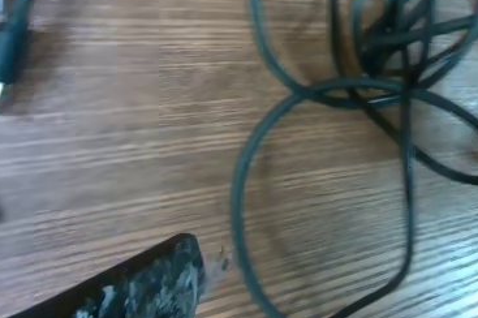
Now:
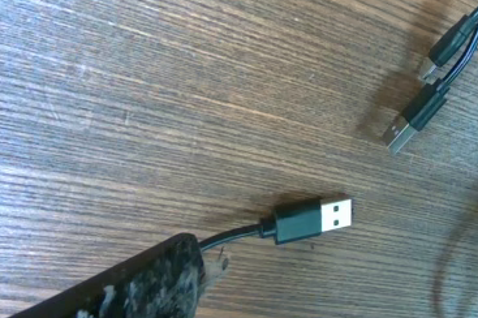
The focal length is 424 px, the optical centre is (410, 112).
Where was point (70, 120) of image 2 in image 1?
out of view
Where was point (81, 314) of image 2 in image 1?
on the gripper
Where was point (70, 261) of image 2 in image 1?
out of view
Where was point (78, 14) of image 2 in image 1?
out of view
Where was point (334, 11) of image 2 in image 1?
out of view
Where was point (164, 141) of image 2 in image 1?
out of view
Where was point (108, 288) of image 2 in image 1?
on the gripper
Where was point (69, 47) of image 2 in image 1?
out of view
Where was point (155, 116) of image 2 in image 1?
out of view
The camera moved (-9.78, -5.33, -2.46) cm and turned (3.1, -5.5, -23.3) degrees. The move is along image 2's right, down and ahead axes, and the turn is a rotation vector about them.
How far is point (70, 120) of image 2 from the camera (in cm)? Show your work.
In image 1: out of view, so can't triangulate
Depth ≈ 12.7 cm
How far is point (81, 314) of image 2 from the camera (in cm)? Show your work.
In image 1: it moves with the camera, so can't triangulate
Depth ≈ 6.1 cm
